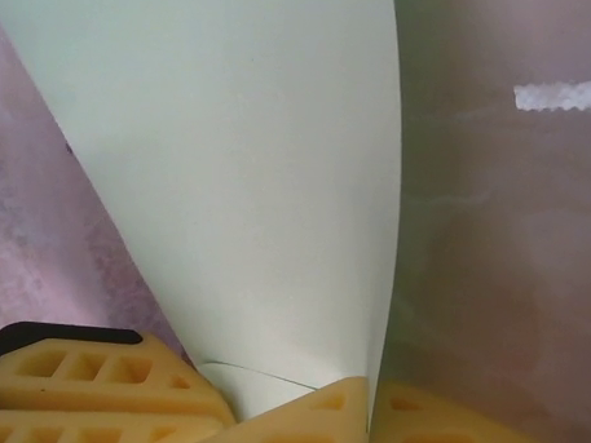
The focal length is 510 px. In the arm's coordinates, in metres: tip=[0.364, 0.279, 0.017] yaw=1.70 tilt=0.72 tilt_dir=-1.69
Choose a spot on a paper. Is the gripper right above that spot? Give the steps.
Paper: pixel (204, 38)
Spot straight below the gripper: (389, 388)
Gap right in the image ≈ -0.047 m
Gap up in the image ≈ 0.065 m
Image right, in the arm's axes = (cos(yaw), sin(yaw)) = (cos(1.70), sin(1.70)) = (-0.129, 0.992)
Image up, in the arm's axes = (-sin(yaw), cos(yaw)) = (-0.992, -0.129)
Move = gap right × image right + gap up × image up = -0.047 × (-0.129, 0.992) + 0.065 × (-0.992, -0.129) = (-0.058, -0.055) m
Goal = tip + move = (0.364, 0.279) + (-0.058, -0.055) = (0.306, 0.224) m
Length of the move = √((-0.058)² + (-0.055)²) = 0.080 m
Lined up (within 0.02 m)? 0.080 ≥ 0.02, so no
